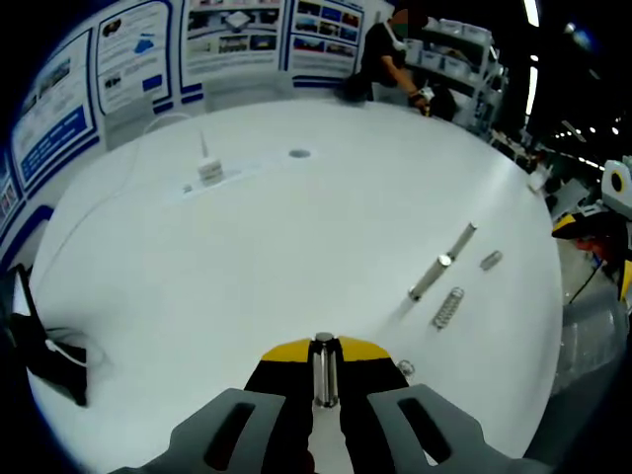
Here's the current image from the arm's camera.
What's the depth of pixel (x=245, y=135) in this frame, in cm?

Around 43.5 cm

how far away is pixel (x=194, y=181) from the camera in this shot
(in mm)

Around 290 mm

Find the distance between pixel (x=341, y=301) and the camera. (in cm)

Around 18.2 cm

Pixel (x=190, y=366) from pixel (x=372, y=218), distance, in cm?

Around 25.9 cm

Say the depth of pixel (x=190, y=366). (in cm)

Around 12.3 cm

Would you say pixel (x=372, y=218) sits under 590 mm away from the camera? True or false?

True

